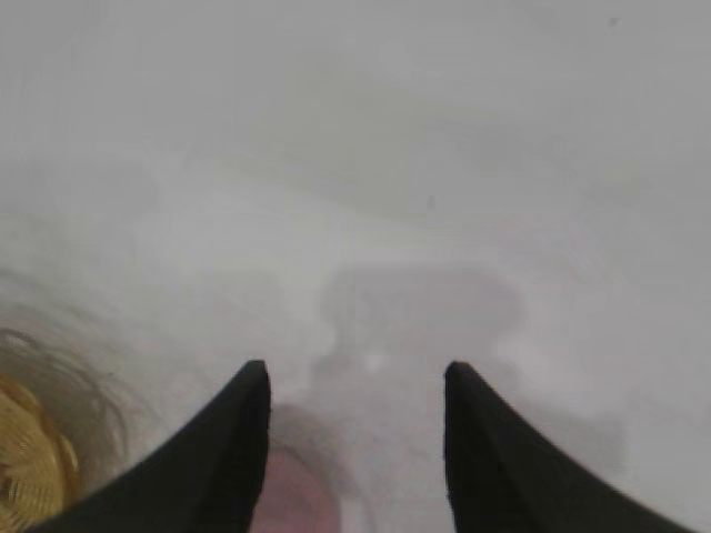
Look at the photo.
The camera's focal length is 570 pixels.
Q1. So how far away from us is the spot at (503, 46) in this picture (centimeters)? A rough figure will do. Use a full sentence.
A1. In this image, the depth of the spot at (503, 46) is roughly 29 cm.

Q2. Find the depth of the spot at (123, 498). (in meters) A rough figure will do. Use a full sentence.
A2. The camera sees the spot at (123, 498) at a depth of 0.07 m.

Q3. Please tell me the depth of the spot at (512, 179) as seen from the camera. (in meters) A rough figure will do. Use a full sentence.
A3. The distance from the camera to the spot at (512, 179) is 0.28 m.

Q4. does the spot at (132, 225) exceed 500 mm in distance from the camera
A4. No

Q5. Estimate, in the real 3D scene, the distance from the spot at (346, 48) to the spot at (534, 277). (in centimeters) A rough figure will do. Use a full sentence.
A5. The segment joining the spot at (346, 48) and the spot at (534, 277) has a length of 15 cm.

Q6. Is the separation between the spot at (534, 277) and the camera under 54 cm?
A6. Yes

